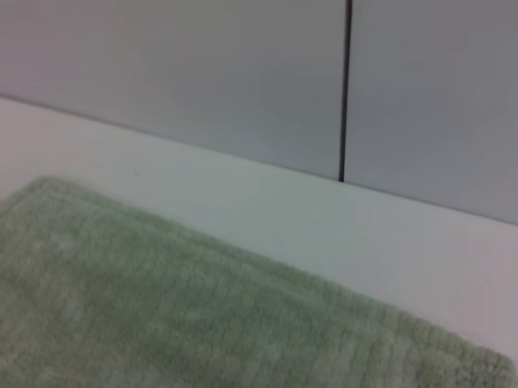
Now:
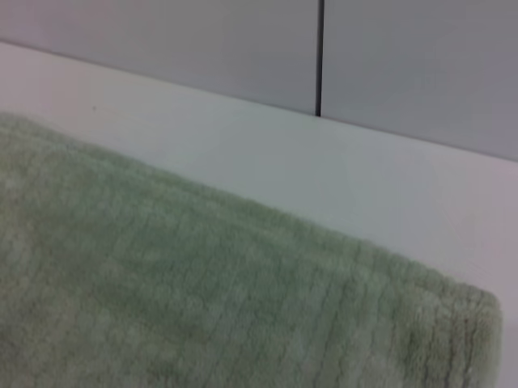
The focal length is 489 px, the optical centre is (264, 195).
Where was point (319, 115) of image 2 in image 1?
[342, 180]
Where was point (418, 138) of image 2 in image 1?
[435, 206]
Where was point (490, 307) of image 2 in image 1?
[506, 370]
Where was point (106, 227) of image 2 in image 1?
[151, 287]
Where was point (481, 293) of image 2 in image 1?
[498, 356]
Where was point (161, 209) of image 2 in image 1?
[200, 271]
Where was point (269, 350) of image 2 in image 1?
out of view
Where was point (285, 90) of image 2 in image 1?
[312, 160]
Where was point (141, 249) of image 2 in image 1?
[183, 308]
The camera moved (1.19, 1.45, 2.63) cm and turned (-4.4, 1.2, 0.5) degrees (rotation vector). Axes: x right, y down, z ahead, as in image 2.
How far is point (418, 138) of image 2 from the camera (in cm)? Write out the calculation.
In image 1: (435, 206)
Lens distortion: small
Corrected for the turn = (435, 206) rotated by (4.4, -1.2, -0.5) degrees = (424, 167)
Disparity in y = 167 − 138 = 29 px
Pixels from centre = 167 − 195 = -28 px
Depth = (focal length × move down − pixels from centre × move ahead) / disparity = (489 × 1.45 − (-28) × 2.63) / 29 = (709.05 − (-73.64)) / 29 = 782.69 / 29 = 27.0 cm
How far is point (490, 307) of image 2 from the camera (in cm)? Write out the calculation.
In image 1: (506, 370)
Lens distortion: small
Corrected for the turn = (506, 370) rotated by (4.4, -1.2, -0.5) degrees = (489, 325)
Disparity in y = 325 − 307 = 18 px
Pixels from centre = 325 − 195 = 130 px
Depth = (focal length × move down − pixels from centre × move ahead) / disparity = (489 × 1.45 − 130 × 2.63) / 18 = (709.05 − 341.9) / 18 = 367.15 / 18 = 20.4 cm
